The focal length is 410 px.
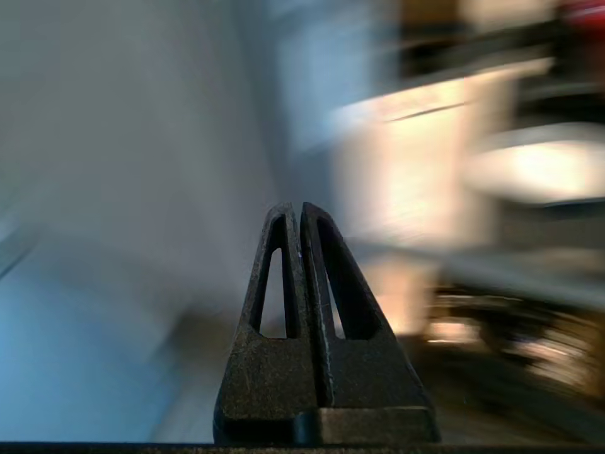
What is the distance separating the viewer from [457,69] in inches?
23.46

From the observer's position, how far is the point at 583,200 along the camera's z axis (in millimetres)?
428

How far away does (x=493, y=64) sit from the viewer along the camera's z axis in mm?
588

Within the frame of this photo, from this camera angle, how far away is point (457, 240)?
0.417m

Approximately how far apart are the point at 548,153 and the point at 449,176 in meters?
0.107

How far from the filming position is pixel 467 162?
480mm

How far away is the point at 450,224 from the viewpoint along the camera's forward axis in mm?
431

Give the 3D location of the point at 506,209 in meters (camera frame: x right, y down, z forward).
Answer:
(0.203, -0.018, 0.434)

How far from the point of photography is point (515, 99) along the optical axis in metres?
0.535

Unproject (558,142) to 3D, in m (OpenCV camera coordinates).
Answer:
(0.280, -0.093, 0.478)

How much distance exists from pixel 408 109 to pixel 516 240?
0.232 m

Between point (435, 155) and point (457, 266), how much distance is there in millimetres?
151

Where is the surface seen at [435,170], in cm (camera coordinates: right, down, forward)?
(14.9, -6.4, 48.0)

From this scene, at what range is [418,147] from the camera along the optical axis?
50.8cm

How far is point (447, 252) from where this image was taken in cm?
41.1
